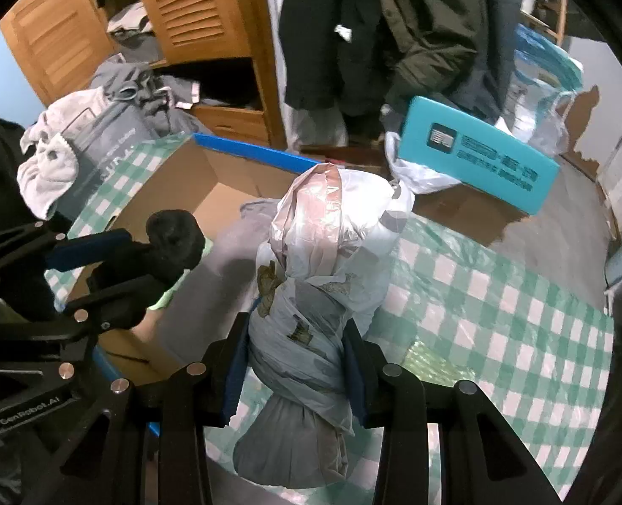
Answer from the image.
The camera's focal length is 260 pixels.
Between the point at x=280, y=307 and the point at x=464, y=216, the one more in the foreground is the point at x=280, y=307.
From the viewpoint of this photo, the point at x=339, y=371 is 3.6 inches away.
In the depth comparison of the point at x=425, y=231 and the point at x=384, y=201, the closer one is the point at x=384, y=201.
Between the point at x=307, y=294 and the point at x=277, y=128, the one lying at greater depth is the point at x=277, y=128.
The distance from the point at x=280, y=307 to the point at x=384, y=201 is 2.3 inches.
